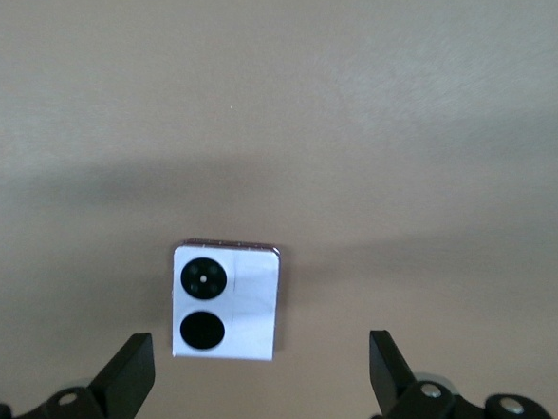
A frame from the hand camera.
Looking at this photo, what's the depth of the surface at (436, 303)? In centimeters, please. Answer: roughly 27.7 centimeters
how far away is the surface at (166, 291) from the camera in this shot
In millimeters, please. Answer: roughly 276 millimeters
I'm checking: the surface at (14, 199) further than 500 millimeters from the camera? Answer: no
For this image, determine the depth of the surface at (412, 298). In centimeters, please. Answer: roughly 27.6 centimeters
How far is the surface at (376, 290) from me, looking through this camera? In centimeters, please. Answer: roughly 27.5 centimeters
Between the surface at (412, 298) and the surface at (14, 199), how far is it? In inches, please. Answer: roughly 11.8 inches
